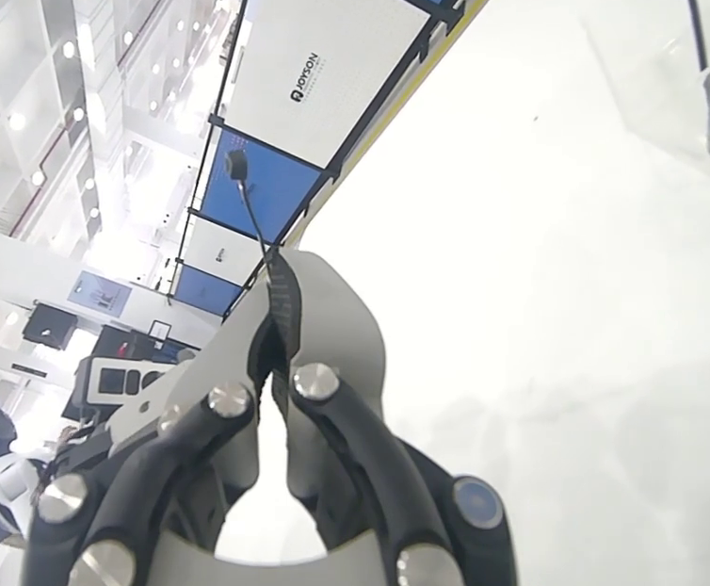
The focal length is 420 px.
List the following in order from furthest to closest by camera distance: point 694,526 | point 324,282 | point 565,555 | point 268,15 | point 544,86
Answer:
point 268,15
point 544,86
point 565,555
point 694,526
point 324,282

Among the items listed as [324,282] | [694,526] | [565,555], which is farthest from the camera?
[565,555]

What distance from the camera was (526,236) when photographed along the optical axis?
0.849ft

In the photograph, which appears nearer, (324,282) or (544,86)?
(324,282)

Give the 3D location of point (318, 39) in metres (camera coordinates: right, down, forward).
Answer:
(-0.182, -1.192, 1.917)

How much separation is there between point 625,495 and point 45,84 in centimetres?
586.2

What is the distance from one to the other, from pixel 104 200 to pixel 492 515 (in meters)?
6.416

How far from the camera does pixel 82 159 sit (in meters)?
4.947

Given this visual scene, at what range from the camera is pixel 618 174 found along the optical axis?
8.57 inches

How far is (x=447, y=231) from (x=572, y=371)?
162mm

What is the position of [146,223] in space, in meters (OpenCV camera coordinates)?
(-2.902, -0.958, 5.419)

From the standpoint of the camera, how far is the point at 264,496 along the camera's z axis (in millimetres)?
486

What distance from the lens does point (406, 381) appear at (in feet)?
1.045

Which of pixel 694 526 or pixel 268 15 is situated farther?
pixel 268 15

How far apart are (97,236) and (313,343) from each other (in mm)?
6415

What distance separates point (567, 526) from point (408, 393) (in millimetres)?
141

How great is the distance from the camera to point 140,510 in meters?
0.065

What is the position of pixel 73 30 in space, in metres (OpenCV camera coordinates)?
(-3.189, -2.976, 4.268)

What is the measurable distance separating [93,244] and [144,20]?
10.055 ft

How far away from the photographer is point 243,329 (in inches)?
4.19

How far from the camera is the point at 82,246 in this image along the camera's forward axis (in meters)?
5.266

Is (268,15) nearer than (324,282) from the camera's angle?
No

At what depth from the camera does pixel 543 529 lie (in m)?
0.187
